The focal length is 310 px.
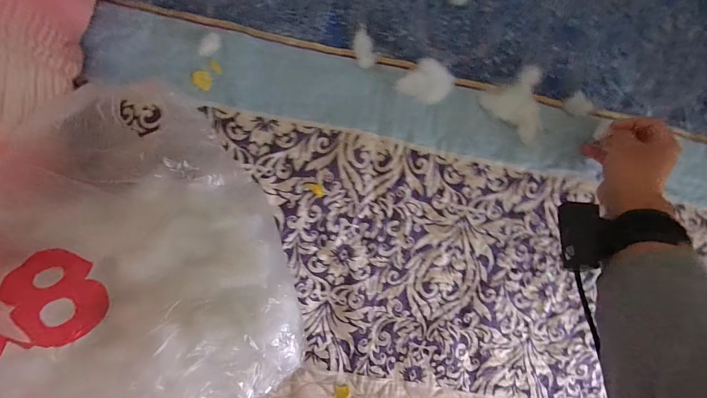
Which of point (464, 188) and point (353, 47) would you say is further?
point (464, 188)

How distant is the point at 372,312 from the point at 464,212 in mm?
189

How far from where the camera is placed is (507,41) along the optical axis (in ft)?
1.283

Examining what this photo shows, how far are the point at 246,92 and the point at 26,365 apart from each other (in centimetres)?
34.3

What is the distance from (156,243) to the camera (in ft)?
0.990

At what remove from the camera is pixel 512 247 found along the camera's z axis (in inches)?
16.87

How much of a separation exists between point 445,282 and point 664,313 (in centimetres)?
22.5

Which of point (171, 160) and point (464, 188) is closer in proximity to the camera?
point (171, 160)

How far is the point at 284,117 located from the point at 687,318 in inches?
16.49

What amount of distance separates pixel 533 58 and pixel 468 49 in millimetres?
85

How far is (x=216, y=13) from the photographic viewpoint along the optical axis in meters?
0.363

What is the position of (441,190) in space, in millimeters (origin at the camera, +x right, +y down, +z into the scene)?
(119, -12, 419)

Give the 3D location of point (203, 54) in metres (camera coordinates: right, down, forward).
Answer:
(-0.179, -0.172, 0.367)

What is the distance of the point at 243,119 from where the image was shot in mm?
388

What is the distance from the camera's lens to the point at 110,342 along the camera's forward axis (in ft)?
0.980

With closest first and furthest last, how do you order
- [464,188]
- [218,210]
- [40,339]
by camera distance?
[40,339] → [218,210] → [464,188]

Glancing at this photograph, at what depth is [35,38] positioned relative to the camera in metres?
0.292

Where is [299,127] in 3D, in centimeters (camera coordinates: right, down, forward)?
(-6.9, -9.1, 39.1)

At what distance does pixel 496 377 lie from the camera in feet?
1.446

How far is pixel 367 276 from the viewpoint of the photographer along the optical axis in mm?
422

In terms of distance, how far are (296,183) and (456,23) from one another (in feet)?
0.933

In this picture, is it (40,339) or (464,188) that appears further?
(464,188)

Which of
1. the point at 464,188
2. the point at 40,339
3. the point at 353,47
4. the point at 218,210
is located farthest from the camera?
the point at 464,188
